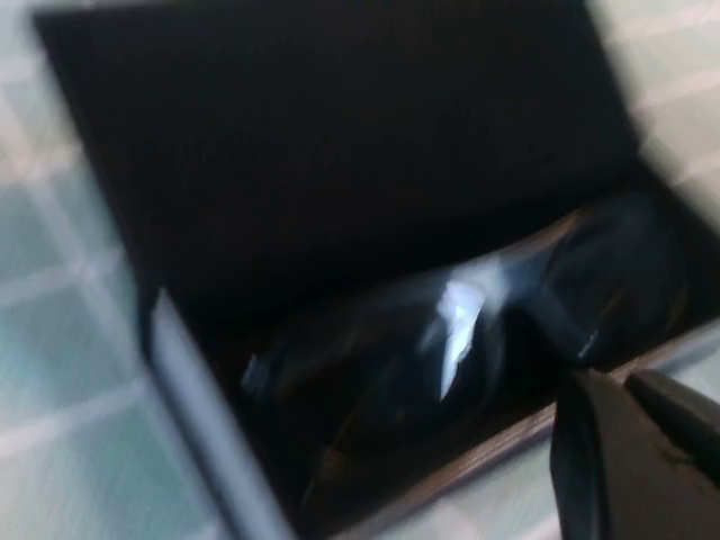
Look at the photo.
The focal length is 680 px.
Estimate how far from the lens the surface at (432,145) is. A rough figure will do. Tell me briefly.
Estimated at 18 centimeters.
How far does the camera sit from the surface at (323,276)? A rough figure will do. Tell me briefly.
I'd estimate 16 centimeters.
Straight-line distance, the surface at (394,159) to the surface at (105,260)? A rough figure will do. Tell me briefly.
Around 9 centimeters, point to point.
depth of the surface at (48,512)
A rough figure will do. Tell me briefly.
Roughly 16 centimeters from the viewpoint.
